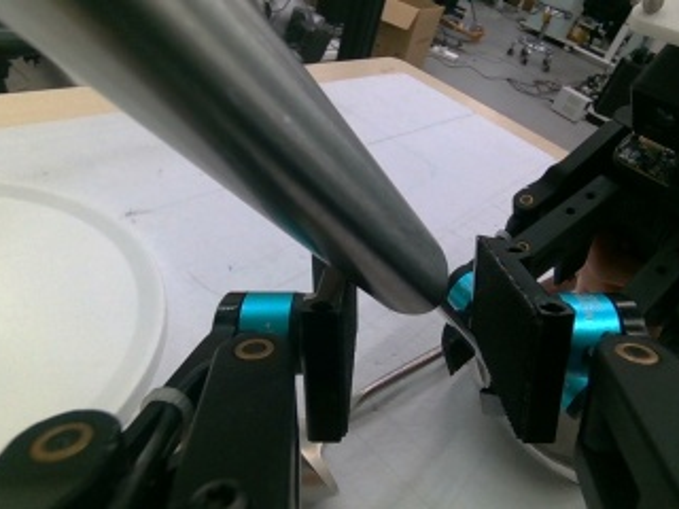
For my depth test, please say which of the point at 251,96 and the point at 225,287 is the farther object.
the point at 225,287
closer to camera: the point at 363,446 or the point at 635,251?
the point at 635,251
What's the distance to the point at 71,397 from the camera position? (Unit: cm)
20.1 centimetres
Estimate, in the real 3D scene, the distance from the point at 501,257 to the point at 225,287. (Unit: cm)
21.2 centimetres
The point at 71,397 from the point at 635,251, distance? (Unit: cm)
24.2 centimetres
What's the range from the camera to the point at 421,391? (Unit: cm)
25.4 centimetres
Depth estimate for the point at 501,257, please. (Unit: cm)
9.4 centimetres
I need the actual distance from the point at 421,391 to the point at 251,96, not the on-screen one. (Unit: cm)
22.2 centimetres
